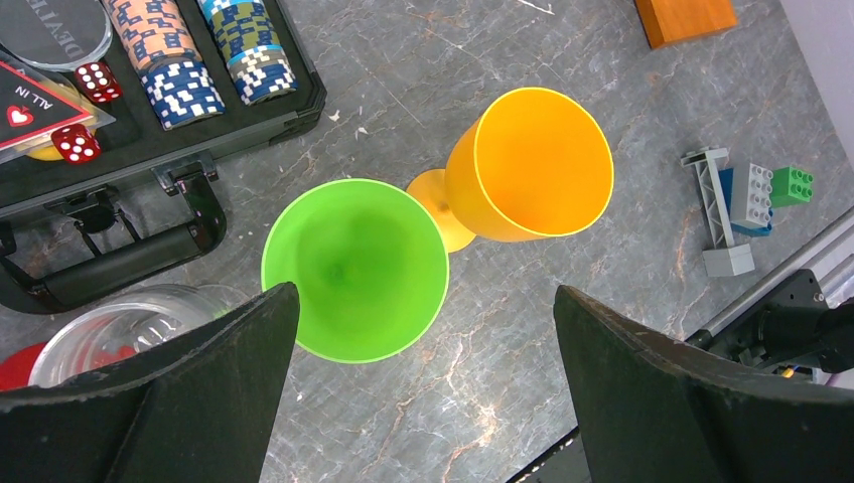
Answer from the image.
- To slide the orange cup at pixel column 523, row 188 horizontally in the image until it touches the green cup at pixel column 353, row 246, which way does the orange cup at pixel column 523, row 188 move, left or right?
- left
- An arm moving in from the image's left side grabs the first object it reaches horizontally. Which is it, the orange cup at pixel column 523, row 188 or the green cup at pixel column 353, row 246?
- the green cup
